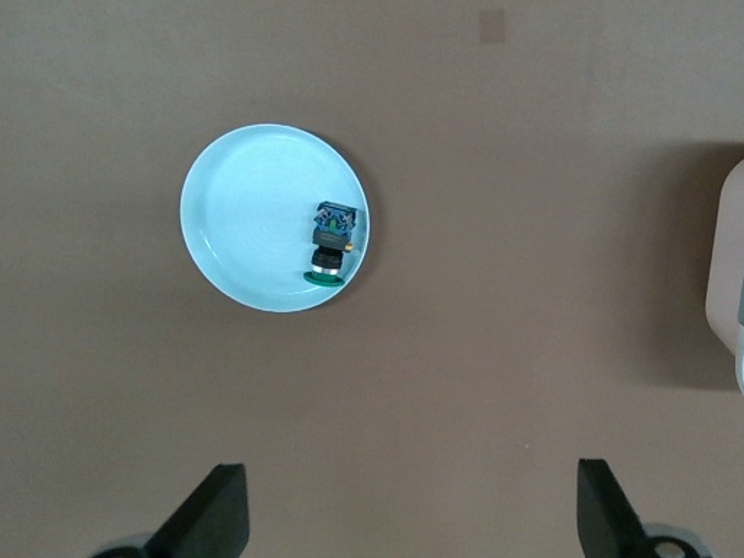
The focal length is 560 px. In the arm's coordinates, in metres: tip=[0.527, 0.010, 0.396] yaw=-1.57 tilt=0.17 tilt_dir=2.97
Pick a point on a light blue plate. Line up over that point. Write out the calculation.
Light blue plate: pixel (254, 187)
Spot straight below the gripper: (452, 219)
Error right in the picture ≈ -0.193 m
Error up in the picture ≈ 0.036 m
Picture right, in the arm's axes = (cos(yaw), sin(yaw)) = (cos(-1.57), sin(-1.57)) = (0.001, -1.000)
Picture up, in the arm's axes = (-sin(yaw), cos(yaw)) = (1.000, 0.001)
Move = error right × picture right + error up × picture up = -0.193 × (0.001, -1.000) + 0.036 × (1.000, 0.001) = (0.036, 0.193) m
New position = tip + move = (0.527, 0.010) + (0.036, 0.193) = (0.563, 0.203) m
Distance to move = √(0.036² + 0.193²) = 0.196 m
Lined up before the move (within 0.02 m)? 0.196 ≥ 0.02, so no
